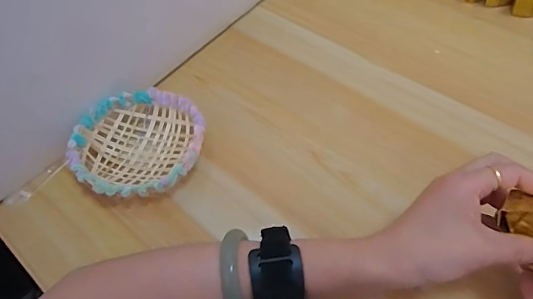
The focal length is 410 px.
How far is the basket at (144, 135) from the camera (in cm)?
40.2
